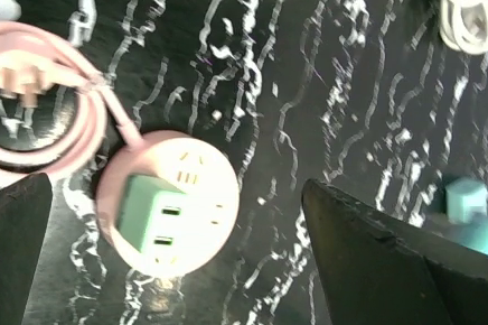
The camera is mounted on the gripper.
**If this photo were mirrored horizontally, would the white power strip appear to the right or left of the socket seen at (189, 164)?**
Left.

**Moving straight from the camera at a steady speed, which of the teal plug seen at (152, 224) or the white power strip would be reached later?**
The white power strip.

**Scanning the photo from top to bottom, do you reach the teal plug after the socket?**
Yes.

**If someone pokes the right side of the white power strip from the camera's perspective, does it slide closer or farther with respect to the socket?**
Closer.

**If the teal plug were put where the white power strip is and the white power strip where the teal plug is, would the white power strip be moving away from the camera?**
No.

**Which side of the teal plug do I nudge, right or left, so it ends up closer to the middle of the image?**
Left.

